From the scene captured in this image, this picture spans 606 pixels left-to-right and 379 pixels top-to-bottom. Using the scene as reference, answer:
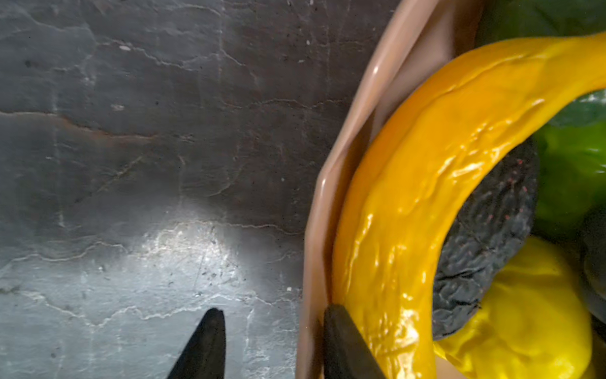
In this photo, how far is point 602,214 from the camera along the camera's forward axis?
0.418ft

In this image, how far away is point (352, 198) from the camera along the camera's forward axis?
0.091 metres

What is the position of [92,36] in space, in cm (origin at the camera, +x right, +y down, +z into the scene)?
(-6.9, -4.6, 10.0)

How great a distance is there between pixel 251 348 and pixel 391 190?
0.114 meters

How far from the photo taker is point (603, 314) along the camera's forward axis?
12.7cm

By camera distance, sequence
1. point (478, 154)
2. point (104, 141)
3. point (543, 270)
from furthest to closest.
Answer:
point (543, 270), point (104, 141), point (478, 154)

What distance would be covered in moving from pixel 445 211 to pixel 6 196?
0.132 meters

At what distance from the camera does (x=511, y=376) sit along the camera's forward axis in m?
0.132

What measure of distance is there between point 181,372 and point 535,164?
0.382 feet

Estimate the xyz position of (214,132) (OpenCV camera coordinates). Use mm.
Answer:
(-35, -21, 129)

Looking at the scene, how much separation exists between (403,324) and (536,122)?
0.057 metres

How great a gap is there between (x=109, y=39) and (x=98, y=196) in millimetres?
51

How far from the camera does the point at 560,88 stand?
84mm

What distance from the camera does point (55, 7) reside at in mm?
94

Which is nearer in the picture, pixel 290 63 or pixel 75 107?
pixel 75 107

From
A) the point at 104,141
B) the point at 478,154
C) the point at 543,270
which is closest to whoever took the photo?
the point at 478,154

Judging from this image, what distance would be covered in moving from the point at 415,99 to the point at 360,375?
0.060 metres

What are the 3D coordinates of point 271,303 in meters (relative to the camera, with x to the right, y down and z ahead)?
(-0.015, 0.048, 0.166)

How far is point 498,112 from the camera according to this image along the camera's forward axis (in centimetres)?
8.6

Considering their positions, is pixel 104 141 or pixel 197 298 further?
pixel 197 298

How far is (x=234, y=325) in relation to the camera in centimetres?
16.0

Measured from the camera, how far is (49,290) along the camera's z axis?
4.68 inches
